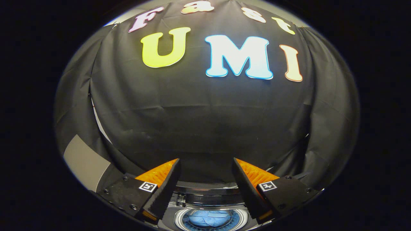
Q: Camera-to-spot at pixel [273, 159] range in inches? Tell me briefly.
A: The camera is 29.3 inches from the spot at pixel [273, 159].
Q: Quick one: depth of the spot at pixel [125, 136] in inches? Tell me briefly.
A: Estimated at 24.2 inches.
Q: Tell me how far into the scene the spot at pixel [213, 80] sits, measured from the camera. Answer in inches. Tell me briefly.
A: Close to 20.2 inches.
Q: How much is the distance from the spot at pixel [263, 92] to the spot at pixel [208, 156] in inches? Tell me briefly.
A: 23.8 inches
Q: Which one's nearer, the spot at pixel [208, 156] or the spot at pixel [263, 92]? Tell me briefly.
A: The spot at pixel [263, 92], I think.
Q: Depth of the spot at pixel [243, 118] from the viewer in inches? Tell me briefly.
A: It's roughly 23.0 inches from the lens.
